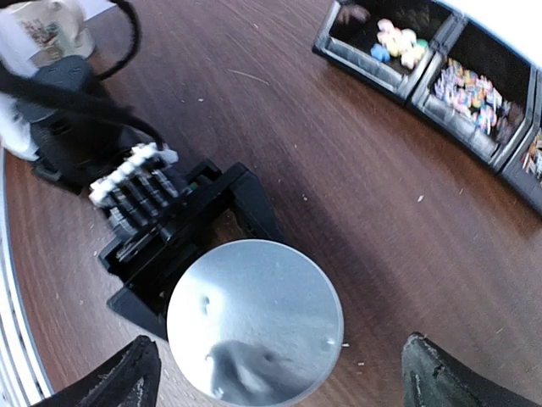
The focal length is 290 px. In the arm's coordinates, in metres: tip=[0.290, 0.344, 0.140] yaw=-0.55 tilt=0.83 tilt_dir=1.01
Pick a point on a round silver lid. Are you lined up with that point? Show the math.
Round silver lid: pixel (257, 324)
Going straight down, the gripper lands at: (279, 348)
Gap right in the image ≈ -0.011 m
Gap up in the image ≈ 0.012 m
Image right, in the arm's axes = (cos(yaw), sin(yaw)) = (cos(-0.55), sin(-0.55)) = (0.853, -0.523)
Image up, in the arm's axes = (-sin(yaw), cos(yaw)) = (0.523, 0.853)
Move = gap right × image right + gap up × image up = -0.011 × (0.853, -0.523) + 0.012 × (0.523, 0.853) = (-0.003, 0.016) m
New position = tip + move = (0.290, 0.344) + (-0.003, 0.016) = (0.287, 0.360) m
Length of the move = √((-0.003)² + 0.016²) = 0.016 m
Lined up (within 0.02 m)? 0.016 < 0.02, so yes
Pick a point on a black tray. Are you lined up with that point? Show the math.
Black tray: pixel (360, 38)
Going straight down, the gripper lands at: (279, 348)
Gap right in the image ≈ 0.117 m
Gap up in the image ≈ 0.349 m
Image right, in the arm's axes = (cos(yaw), sin(yaw)) = (cos(-0.55), sin(-0.55)) = (0.853, -0.523)
Image up, in the arm's axes = (-sin(yaw), cos(yaw)) = (0.523, 0.853)
Move = gap right × image right + gap up × image up = 0.117 × (0.853, -0.523) + 0.349 × (0.523, 0.853) = (0.282, 0.237) m
New position = tip + move = (0.290, 0.344) + (0.282, 0.237) = (0.572, 0.581) m
Length of the move = √(0.282² + 0.237²) = 0.368 m
Lined up (within 0.02 m)? 0.368 ≥ 0.02, so no
